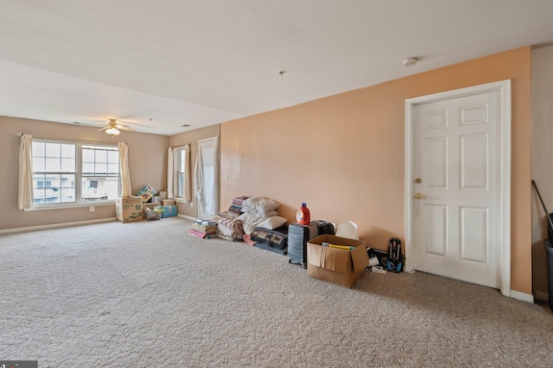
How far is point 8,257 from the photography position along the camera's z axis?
3.56 meters

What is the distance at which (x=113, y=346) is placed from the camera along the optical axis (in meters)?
1.71

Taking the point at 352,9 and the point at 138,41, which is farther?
the point at 138,41

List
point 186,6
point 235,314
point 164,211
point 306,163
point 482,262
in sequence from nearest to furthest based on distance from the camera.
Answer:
1. point 186,6
2. point 235,314
3. point 482,262
4. point 306,163
5. point 164,211

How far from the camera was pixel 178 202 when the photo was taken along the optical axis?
280 inches

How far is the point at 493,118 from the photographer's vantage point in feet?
7.94

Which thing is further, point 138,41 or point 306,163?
point 306,163

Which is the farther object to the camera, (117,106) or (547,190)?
(117,106)

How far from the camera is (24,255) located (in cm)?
365

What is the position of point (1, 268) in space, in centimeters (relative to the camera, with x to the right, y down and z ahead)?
(-345, 106, 310)

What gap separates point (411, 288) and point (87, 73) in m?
4.33

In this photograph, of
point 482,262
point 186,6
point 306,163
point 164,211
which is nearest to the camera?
point 186,6

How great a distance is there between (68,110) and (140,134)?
2337mm

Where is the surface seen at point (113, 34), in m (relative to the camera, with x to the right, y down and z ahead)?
(-1.40, -1.29, 2.05)

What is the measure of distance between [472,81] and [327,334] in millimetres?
2841

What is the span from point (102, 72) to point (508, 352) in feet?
14.7

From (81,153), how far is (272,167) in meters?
5.02

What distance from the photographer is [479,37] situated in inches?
81.7

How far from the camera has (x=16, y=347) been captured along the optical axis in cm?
170

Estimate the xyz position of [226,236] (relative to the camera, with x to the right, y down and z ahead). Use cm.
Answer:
(-94, 99, 458)

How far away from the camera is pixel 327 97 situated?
12.1 feet

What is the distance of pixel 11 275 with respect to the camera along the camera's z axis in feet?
9.51

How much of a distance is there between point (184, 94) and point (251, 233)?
98.2 inches
